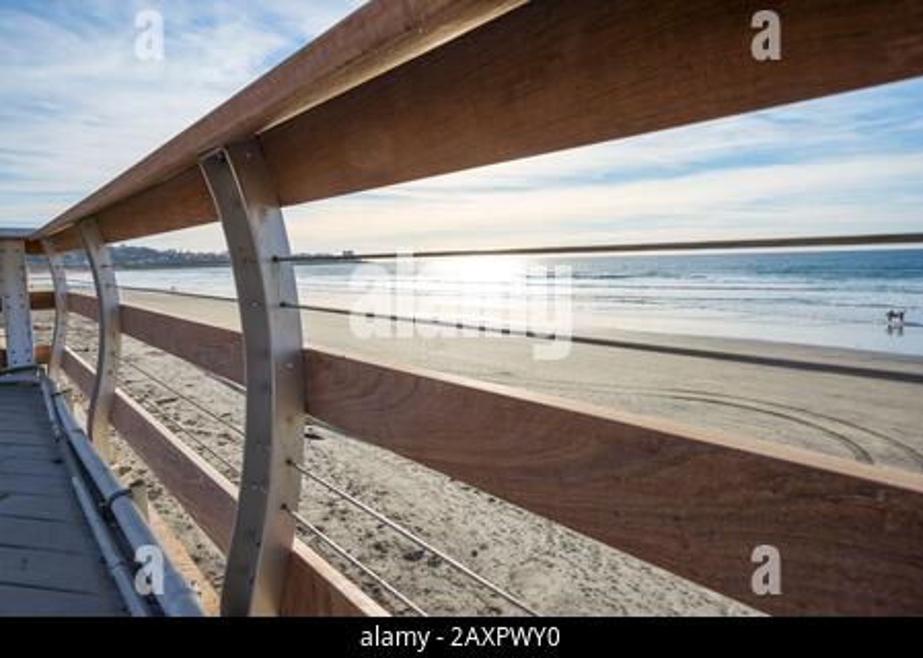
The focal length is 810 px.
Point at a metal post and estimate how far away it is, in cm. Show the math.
Pixel: (264, 379)
Edge pixels: (251, 144), (268, 613)
Size in pixels = √((268 - 251)² + (613 - 144)²) = 469 px
True size ≈ 96.0 cm
Distance from the camera = focal length × true size / size in pixels = 810 × 96.0 / 469 = 165.8 cm
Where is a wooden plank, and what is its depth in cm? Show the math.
Pixel: (220, 506)
Edge pixels: (64, 367), (385, 613)
Size in pixels = √((385 - 64)² + (613 - 367)²) = 404 px
True size ≈ 109.3 cm
Distance from the camera = focal length × true size / size in pixels = 810 × 109.3 / 404 = 219.1 cm
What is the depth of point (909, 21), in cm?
89.2
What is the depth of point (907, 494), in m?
0.959
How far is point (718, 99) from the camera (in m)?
1.015
